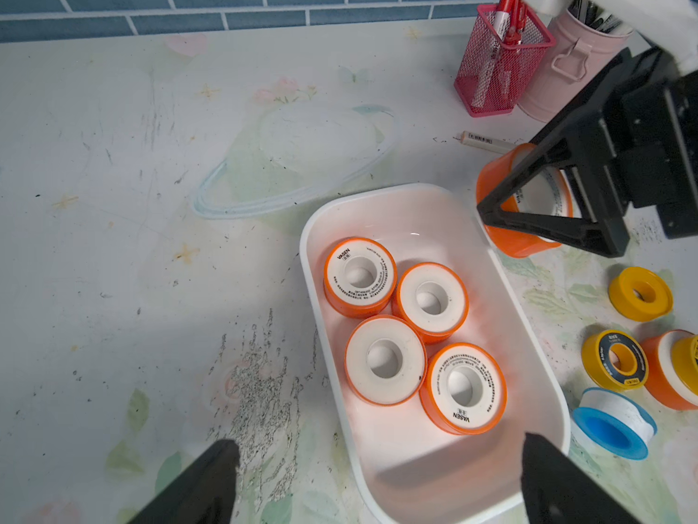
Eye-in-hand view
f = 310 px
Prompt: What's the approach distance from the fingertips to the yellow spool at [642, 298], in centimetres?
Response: 23.5 cm

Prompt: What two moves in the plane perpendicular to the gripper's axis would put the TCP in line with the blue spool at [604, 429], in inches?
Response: right 7.7 in and down 6.1 in

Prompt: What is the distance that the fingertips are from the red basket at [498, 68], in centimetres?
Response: 44.4 cm

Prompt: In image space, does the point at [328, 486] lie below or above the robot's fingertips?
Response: below

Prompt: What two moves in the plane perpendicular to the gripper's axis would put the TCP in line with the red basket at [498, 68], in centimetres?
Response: right 15.5 cm and up 11.2 cm

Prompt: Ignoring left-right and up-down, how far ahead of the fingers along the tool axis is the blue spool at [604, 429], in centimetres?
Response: 11.9 cm

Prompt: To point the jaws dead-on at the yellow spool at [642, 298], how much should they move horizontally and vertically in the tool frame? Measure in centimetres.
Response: right 29.8 cm and down 10.6 cm

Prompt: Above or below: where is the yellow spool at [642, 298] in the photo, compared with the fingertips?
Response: above

